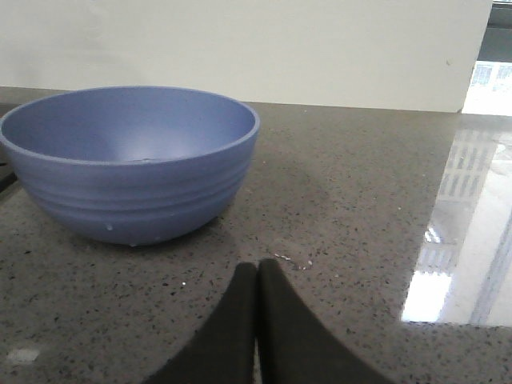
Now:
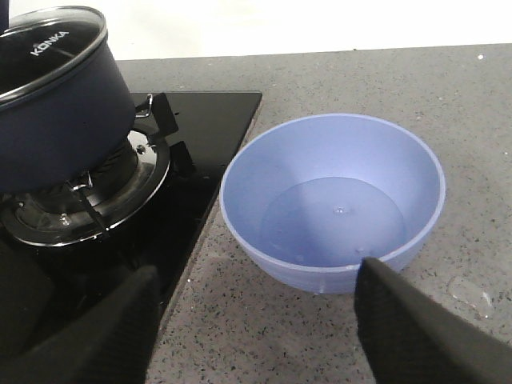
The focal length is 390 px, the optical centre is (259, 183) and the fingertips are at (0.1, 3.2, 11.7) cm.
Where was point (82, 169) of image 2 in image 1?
out of view
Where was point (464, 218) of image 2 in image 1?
[286, 199]
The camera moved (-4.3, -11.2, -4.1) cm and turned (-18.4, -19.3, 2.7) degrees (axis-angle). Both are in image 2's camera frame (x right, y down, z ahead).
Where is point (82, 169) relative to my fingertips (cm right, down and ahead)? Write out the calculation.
Match in image 1: out of view, so can't triangulate
Estimated depth ≈ 32.3 cm
Right of the camera ≈ -14.5 cm
Down from the camera ≈ -1.2 cm
From the fingertips = (right, down, depth) - fingertips = (-14.5, -1.2, 32.3) - (0.1, 3.2, 11.7) = (-14.6, -4.4, 20.6) cm
Between the fingers? no
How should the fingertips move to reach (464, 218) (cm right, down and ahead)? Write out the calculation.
Match in image 1: (286, 199)
Lens distortion: small
Corrected for the turn = (286, 199) rotated by (18.4, 19.3, -2.7) degrees = (430, 60)
Parallax in y = 60 - 218 = -158 px
Pixels from centre = 60 - 183 = -123 px
Depth = (focal length · move down - pixels from centre · move ahead) / parallax = (390 · (-11.2) - (-123) · (-4.1)) / (-158) = (-4368 - 504.3) / (-158) = -4872.3 / (-158) = 30.8 cm
Right of the camera ≈ 16.0 cm
Down from the camera ≈ 2.7 cm
From the fingertips = (right, down, depth) - fingertips = (16.0, 2.7, 30.8) - (0.1, 3.2, 11.7) = (15.9, -0.5, 19.1) cm
Between the fingers? no
